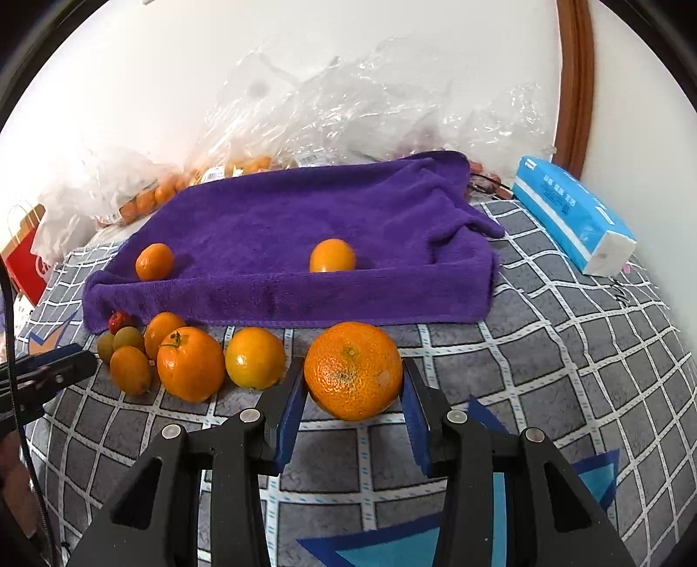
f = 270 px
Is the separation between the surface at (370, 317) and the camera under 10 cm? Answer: Nope.
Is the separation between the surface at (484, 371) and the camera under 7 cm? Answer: Nope.
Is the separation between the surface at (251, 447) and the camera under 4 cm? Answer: Nope.
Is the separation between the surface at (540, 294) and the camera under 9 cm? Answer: Nope.
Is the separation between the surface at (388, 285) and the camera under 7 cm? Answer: Nope.
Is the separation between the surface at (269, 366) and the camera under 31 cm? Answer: Yep.
